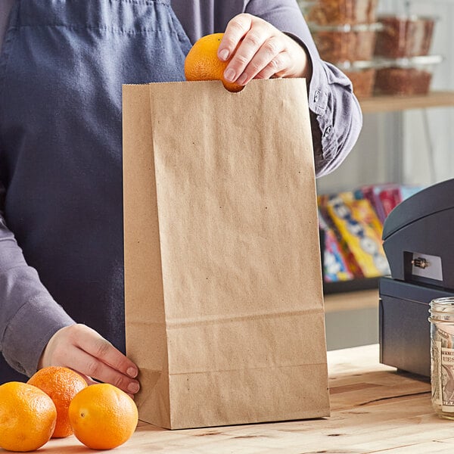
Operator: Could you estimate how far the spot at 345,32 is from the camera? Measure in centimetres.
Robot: 274.1 centimetres
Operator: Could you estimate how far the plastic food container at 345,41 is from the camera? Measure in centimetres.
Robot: 274.5 centimetres
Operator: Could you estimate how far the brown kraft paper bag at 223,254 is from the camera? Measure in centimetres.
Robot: 146.0 centimetres
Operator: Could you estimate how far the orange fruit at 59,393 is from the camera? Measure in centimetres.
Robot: 143.1 centimetres
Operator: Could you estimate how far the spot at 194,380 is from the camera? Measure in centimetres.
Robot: 145.9 centimetres
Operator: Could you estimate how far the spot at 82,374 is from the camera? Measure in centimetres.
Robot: 150.3 centimetres
